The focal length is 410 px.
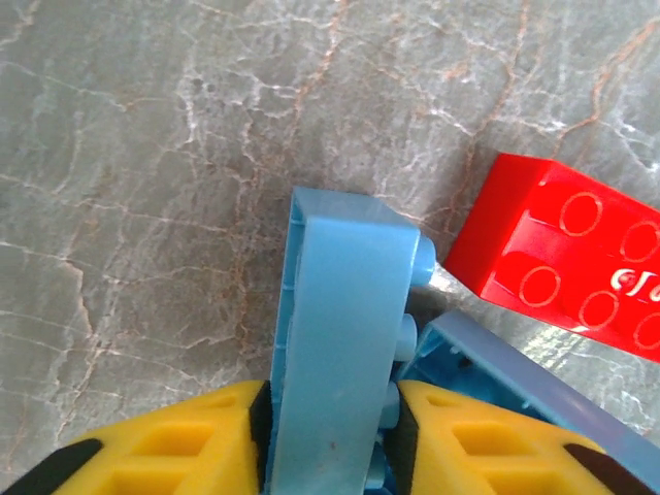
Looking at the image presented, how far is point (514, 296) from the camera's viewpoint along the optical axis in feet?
0.290

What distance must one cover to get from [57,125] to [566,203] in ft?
0.347

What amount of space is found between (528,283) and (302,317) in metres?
0.052

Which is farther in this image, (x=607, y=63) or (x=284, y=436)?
(x=607, y=63)

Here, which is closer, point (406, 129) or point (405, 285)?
point (405, 285)

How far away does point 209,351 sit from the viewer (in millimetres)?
102

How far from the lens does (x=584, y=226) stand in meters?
0.085

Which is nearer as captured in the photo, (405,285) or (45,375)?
(405,285)

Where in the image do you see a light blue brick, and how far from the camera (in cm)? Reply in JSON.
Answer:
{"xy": [345, 309], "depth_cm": 6.8}

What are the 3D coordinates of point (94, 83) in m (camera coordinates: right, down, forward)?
(-0.046, -0.033, 0.081)

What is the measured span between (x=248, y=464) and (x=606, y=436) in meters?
0.069

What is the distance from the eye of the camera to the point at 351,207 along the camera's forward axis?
0.076m

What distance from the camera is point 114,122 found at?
83 millimetres

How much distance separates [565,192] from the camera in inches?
3.27

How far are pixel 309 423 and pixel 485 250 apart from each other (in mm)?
52

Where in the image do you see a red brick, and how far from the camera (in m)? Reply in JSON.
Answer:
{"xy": [562, 253], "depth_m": 0.087}

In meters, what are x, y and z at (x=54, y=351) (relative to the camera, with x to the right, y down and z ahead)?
(-0.065, 0.025, 0.096)

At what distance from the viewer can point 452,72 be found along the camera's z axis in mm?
90

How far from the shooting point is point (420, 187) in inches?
3.80
